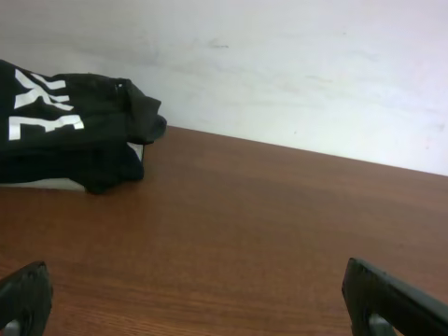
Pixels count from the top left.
The fabric at (x=69, y=111) is positioned to the gripper's left.
Measured along the approach axis, the fingertips are short of the fabric at (x=69, y=111) by 32.5 centimeters.
